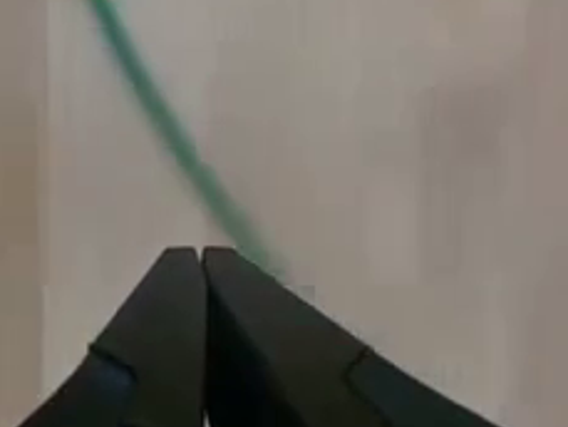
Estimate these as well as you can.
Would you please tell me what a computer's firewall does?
It filters network traffic to help block unwanted connections.

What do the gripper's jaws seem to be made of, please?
They look like hard plastic, though it's difficult to be certain.

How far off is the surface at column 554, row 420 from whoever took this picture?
approximately 0.269 m

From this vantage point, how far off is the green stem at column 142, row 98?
approximately 0.221 m

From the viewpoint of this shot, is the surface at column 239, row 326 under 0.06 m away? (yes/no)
no

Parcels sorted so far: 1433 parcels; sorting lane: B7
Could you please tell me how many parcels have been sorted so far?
1433 parcels

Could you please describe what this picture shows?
A pair of black gripper jaws is closed near the end of a thin green strand, over a pale, blurry surface.

